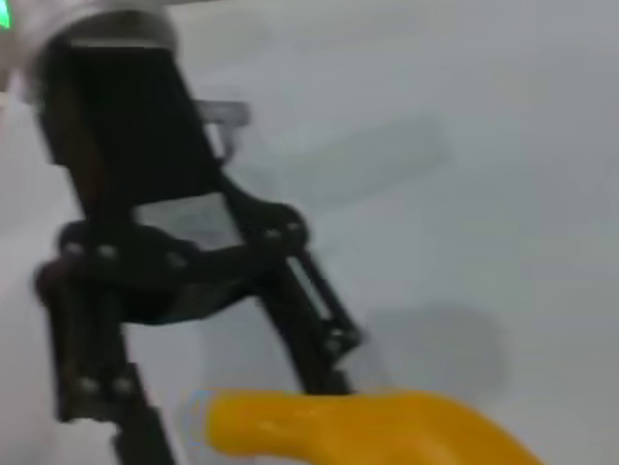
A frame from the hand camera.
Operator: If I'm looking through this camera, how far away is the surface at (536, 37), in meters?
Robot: In this image, the depth of the surface at (536, 37) is roughly 0.596 m.
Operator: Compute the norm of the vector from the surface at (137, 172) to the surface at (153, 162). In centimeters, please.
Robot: The surface at (137, 172) and the surface at (153, 162) sit about 0.7 cm from each other.
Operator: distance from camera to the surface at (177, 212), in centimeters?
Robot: The estimated depth of the surface at (177, 212) from the camera is 31.3 cm.
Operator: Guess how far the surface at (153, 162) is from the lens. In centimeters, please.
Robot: Seen from the camera, the surface at (153, 162) lies at a depth of 32.2 cm.
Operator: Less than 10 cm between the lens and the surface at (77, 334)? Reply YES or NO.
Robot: NO
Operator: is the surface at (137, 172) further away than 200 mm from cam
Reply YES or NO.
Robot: YES
